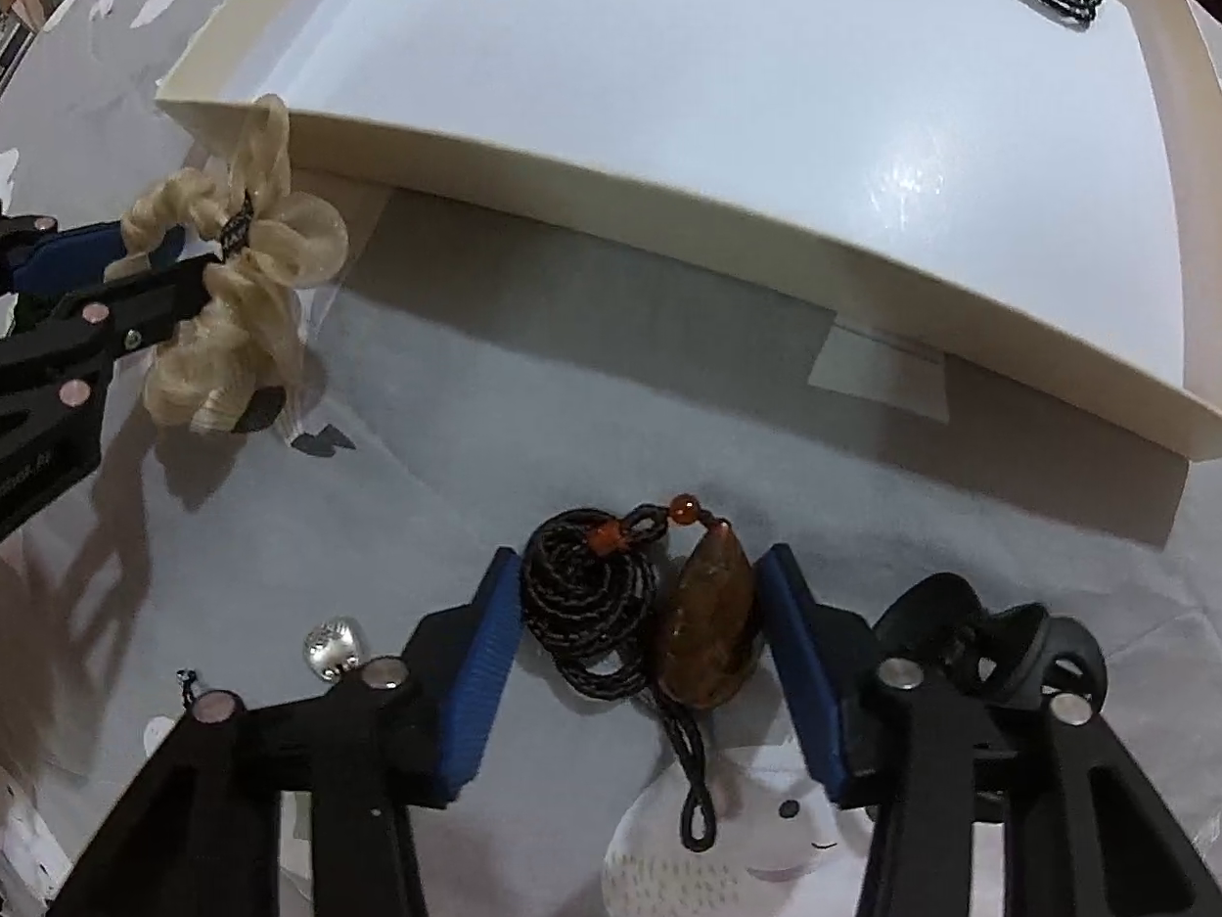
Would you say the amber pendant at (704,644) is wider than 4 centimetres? no
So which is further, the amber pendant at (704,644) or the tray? the tray
